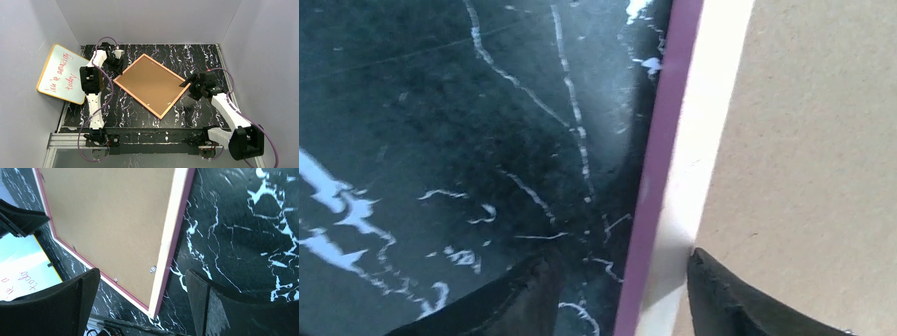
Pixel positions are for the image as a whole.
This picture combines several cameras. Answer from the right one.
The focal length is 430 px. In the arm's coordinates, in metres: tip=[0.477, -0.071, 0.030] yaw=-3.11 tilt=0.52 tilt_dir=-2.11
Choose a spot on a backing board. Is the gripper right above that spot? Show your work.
Backing board: at (889, 138)
Going straight down, the gripper lands at: (614, 238)
Offset right in the image: about 0.117 m
Offset up in the image: about 0.028 m
Image right, in the arm's axes = (cos(yaw), sin(yaw)) = (cos(-3.11), sin(-3.11)) = (-1.000, -0.032)
Image up, in the arm's axes = (-sin(yaw), cos(yaw)) = (0.032, -1.000)
Move = offset right * image right + offset up * image up = 0.117 * (-1.000, -0.032) + 0.028 * (0.032, -1.000) = (-0.116, -0.032) m
Goal = tip + move = (0.477, -0.071) + (-0.116, -0.032) = (0.361, -0.103) m
Distance to move = sqrt((-0.116)^2 + (-0.032)^2) = 0.120 m
Lined up (within 0.02 m)? 0.120 >= 0.02, so no
